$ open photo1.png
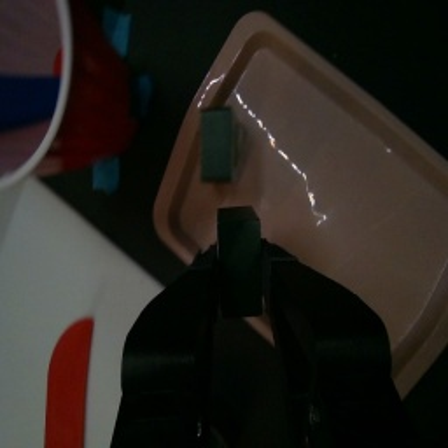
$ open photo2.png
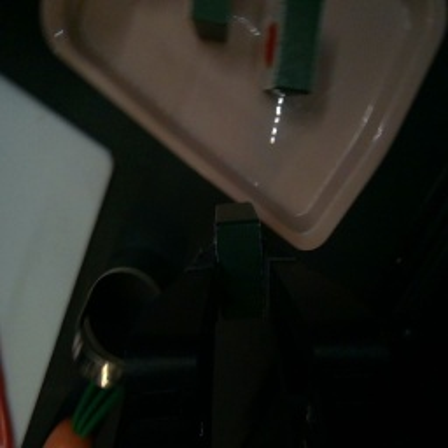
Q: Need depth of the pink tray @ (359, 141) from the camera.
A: 18.5 centimeters.
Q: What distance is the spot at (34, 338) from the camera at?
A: 21.8 centimeters.
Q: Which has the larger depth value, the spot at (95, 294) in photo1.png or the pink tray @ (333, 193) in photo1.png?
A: The spot at (95, 294) in photo1.png.
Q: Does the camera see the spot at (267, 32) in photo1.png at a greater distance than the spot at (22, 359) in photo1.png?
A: Nope.
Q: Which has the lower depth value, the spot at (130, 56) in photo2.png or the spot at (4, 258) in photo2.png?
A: The spot at (130, 56) in photo2.png.
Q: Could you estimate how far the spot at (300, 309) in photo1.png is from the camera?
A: 8.4 centimeters.
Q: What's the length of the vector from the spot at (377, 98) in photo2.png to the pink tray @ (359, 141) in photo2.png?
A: 2.2 centimeters.
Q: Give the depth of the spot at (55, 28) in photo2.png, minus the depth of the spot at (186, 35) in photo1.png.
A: -4.0 centimeters.
